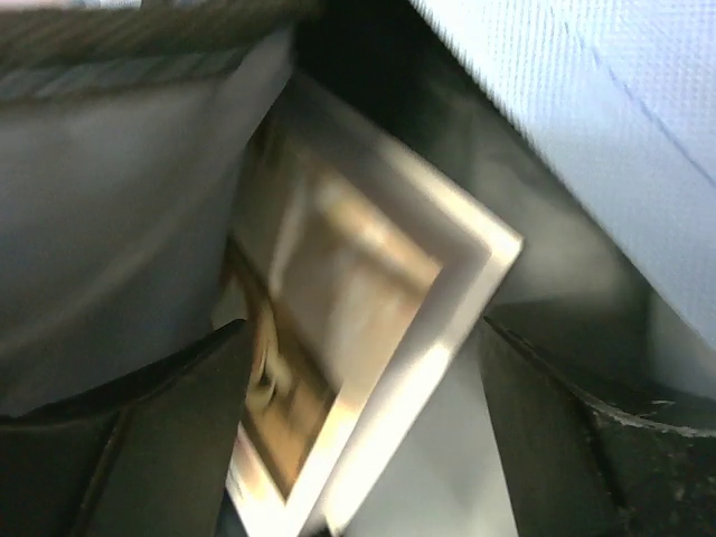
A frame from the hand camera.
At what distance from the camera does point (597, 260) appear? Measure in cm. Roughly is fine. 13 cm.
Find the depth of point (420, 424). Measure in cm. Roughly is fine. Around 19 cm.
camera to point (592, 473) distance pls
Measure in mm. The camera is 73 mm from point (592, 473).
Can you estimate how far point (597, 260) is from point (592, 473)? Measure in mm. I'd say 71 mm.
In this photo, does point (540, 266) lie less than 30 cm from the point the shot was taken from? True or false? True
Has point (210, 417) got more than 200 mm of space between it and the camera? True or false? False
